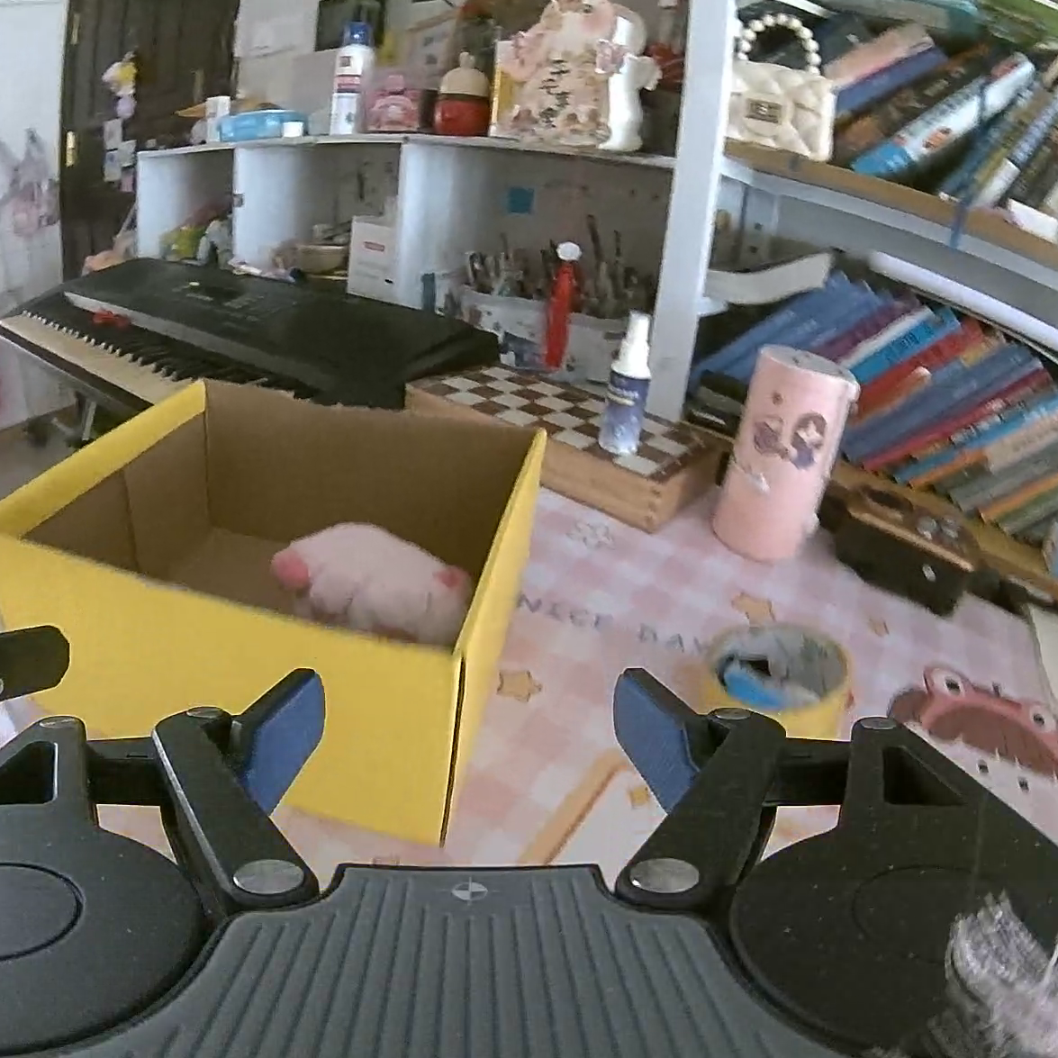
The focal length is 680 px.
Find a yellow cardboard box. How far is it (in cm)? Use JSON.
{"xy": [141, 546], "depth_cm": 39.5}
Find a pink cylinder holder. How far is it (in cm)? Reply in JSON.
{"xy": [802, 395], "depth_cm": 44.7}
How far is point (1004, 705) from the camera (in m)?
0.363
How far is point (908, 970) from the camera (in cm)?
3.7
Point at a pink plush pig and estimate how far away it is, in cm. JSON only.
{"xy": [347, 574], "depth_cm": 32.4}
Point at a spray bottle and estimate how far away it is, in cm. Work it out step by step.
Location: (627, 392)
Edge pixels: (617, 454), (639, 311)
Size in pixels = sqrt((639 - 617)**2 + (454 - 311)**2) = 145 px
Physical size ~ 11.9 cm
Distance from the camera = focal length * physical size / size in pixels = 680 * 11.9 / 145 = 55.8 cm
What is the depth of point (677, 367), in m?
0.626
